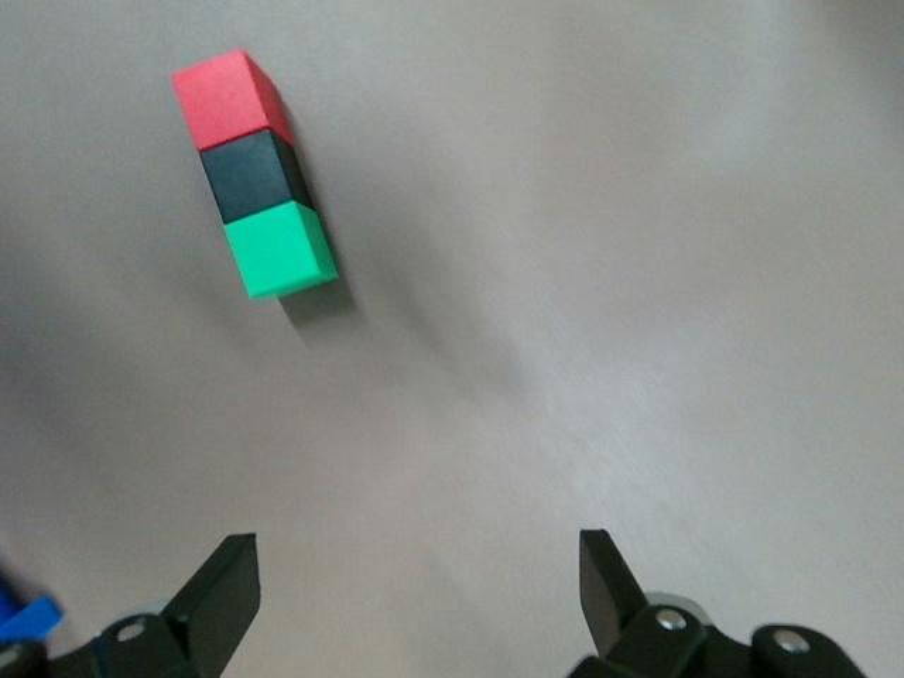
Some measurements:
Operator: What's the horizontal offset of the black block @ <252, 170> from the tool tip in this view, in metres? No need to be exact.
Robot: left by 0.08m
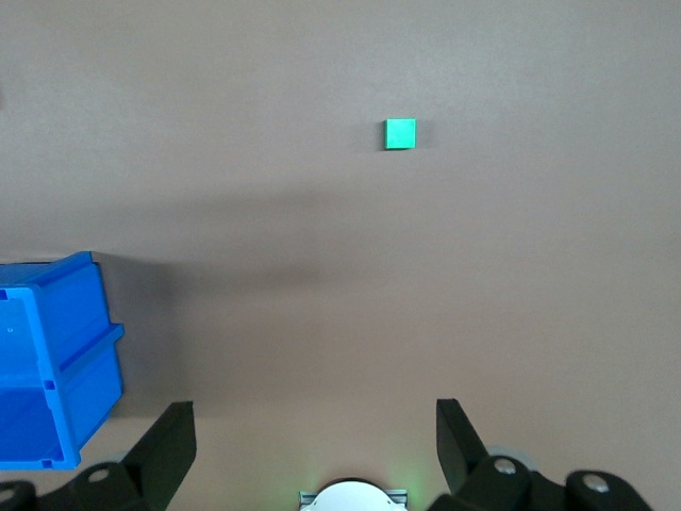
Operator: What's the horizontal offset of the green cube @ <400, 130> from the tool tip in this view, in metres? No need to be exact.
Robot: right by 0.08m
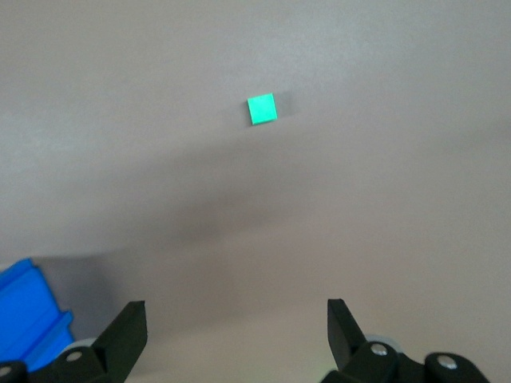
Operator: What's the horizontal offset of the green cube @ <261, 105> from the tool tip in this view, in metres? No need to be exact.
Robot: right by 0.02m
